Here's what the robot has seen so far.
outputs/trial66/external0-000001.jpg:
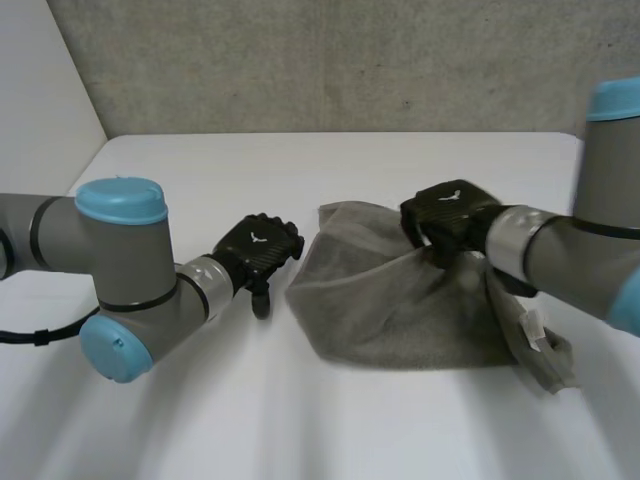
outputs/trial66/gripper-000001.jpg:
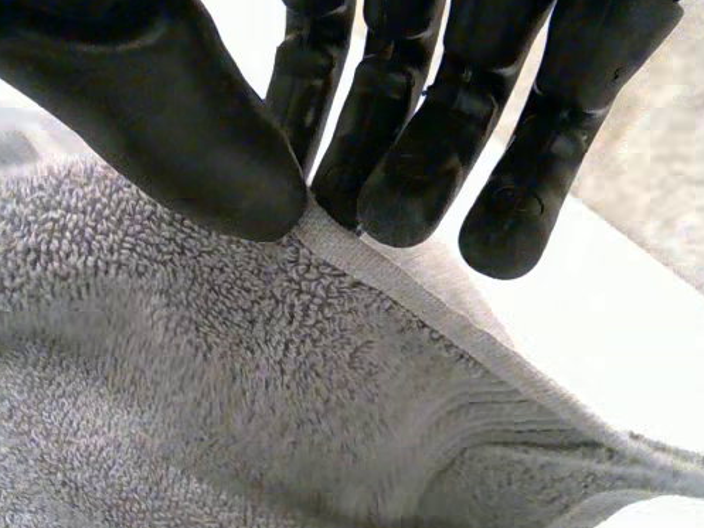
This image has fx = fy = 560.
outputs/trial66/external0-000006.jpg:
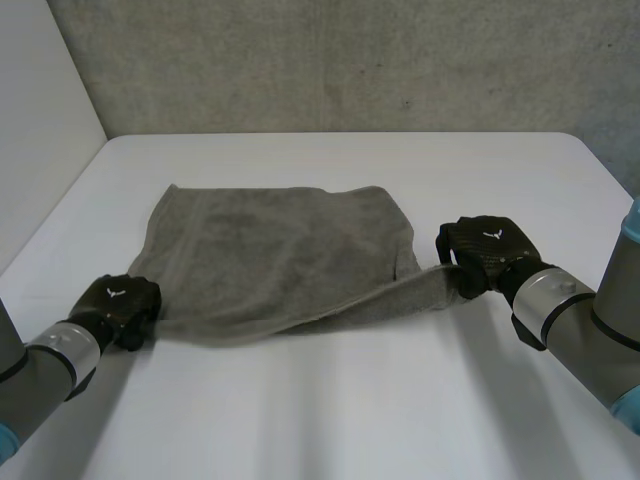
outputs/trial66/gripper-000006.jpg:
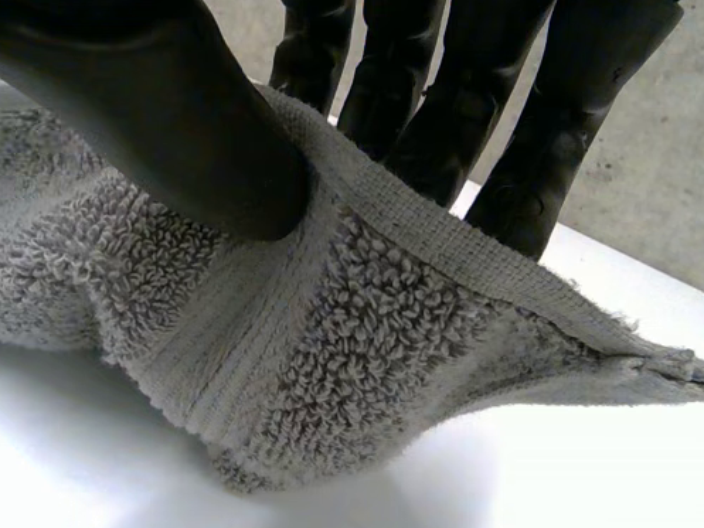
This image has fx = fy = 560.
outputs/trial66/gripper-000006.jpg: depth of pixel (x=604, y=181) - 624 millimetres
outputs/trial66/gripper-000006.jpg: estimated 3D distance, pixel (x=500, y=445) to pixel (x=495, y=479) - 24 millimetres
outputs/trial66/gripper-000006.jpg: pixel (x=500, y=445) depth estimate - 290 millimetres
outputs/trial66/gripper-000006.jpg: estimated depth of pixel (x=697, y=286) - 603 millimetres
